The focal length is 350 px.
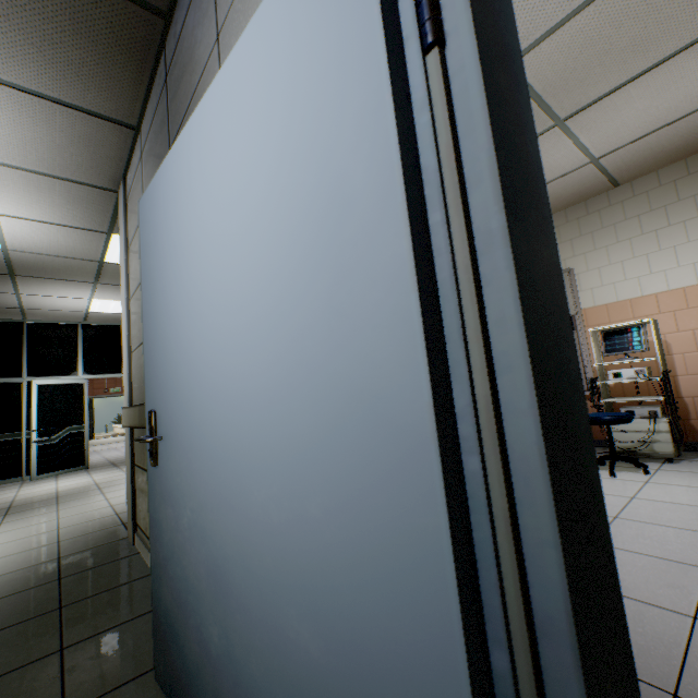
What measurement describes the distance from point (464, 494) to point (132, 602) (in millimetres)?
2409

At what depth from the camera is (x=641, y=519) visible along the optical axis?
2.38 metres

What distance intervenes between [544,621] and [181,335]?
121 cm

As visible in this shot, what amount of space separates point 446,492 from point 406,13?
82 cm

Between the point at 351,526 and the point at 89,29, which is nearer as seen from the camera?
the point at 351,526

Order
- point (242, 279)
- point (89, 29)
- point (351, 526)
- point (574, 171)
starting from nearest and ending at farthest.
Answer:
1. point (351, 526)
2. point (242, 279)
3. point (89, 29)
4. point (574, 171)

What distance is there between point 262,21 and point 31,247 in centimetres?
520

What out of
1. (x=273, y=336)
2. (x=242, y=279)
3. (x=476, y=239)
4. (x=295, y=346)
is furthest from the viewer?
(x=242, y=279)

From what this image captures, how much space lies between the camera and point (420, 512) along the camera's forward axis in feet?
1.72

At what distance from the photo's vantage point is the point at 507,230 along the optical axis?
53cm

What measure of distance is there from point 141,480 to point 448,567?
3.03 m

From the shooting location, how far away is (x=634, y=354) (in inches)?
171

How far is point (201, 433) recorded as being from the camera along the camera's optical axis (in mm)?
1097

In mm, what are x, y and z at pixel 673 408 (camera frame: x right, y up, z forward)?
(3517, -644, 3783)

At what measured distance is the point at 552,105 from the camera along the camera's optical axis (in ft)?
9.71

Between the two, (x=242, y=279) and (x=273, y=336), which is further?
(x=242, y=279)

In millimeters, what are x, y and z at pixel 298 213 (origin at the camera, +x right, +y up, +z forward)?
(-109, 292, 750)

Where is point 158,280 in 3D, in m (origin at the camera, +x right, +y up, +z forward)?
(-0.77, 0.28, 1.41)

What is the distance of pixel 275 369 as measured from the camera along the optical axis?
0.81 m

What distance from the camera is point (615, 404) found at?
4.50 meters

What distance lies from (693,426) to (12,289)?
383 inches

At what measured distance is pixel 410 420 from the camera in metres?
0.54

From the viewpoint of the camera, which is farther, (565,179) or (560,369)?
(565,179)
